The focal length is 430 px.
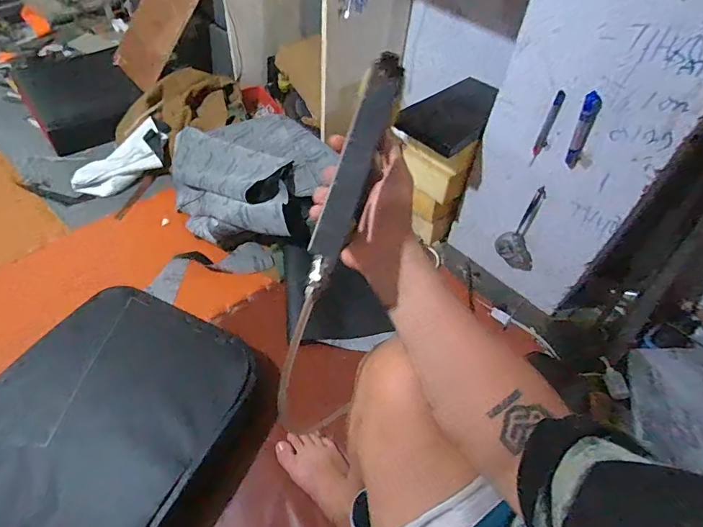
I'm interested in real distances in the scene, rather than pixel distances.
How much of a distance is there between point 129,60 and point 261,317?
1048 millimetres

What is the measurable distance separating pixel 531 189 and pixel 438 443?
66.4 cm

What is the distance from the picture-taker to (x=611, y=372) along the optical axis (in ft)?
3.048

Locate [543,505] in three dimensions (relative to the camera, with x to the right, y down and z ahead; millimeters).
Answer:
(142, 180, 333)

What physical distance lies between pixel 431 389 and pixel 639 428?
2.182ft

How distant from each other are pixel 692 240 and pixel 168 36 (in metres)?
1.486

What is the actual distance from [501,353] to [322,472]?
1.550 feet

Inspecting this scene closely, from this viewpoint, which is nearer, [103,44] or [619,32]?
[619,32]

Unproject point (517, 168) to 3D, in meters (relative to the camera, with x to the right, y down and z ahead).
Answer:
(0.341, -0.196, 0.919)

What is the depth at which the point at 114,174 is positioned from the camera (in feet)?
3.988

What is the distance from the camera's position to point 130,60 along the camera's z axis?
1412 mm

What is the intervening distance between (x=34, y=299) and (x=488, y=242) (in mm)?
1104

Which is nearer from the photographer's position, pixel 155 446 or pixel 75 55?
pixel 155 446

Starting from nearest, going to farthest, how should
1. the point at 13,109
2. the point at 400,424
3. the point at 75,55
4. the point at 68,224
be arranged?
the point at 400,424 < the point at 68,224 < the point at 13,109 < the point at 75,55

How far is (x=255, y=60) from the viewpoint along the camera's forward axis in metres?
1.416

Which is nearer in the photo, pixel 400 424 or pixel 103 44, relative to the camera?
pixel 400 424

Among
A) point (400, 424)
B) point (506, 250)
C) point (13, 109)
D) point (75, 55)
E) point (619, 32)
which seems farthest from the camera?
point (75, 55)

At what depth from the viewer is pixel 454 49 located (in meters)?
1.109

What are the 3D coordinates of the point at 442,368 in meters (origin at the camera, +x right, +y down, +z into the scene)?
(0.085, 0.099, 0.413)

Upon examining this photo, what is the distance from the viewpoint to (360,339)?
95.3 centimetres

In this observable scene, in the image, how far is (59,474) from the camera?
0.665 m

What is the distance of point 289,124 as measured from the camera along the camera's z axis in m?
1.221

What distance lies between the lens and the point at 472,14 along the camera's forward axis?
1009 millimetres
